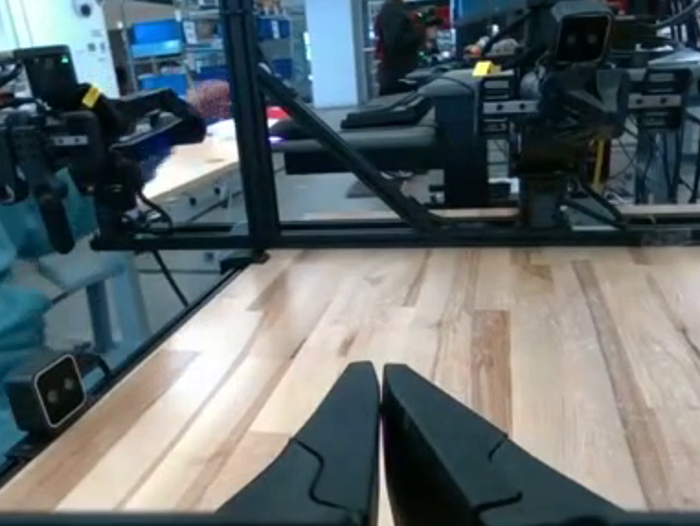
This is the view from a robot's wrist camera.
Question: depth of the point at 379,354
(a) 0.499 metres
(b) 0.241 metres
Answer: a

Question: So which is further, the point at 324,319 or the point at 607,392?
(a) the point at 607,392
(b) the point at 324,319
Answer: b

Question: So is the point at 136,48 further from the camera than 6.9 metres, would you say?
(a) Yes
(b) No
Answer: b

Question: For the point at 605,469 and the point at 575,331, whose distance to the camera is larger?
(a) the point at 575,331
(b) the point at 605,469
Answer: a

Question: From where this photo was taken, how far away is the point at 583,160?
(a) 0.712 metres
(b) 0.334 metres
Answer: a

